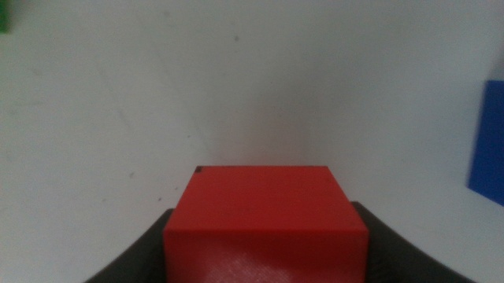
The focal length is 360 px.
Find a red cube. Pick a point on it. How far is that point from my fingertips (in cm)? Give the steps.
Where the fingertips would meet: pixel (267, 228), depth ≈ 11.9 cm
Red cube: pixel (264, 226), depth ≈ 9.2 cm
Forward = object depth - fingertip depth = 9.2 - 11.9 = -2.7 cm
Right of the fingertips ≈ -0.1 cm
Down from the fingertips ≈ -0.7 cm
Total distance = sqrt(forward^2 + right^2 + down^2) = sqrt((-2.7)^2 + (-0.1)^2 + (-0.7)^2) = 2.8 cm
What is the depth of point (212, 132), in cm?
15.5
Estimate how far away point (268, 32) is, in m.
0.148
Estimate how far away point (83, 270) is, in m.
0.168
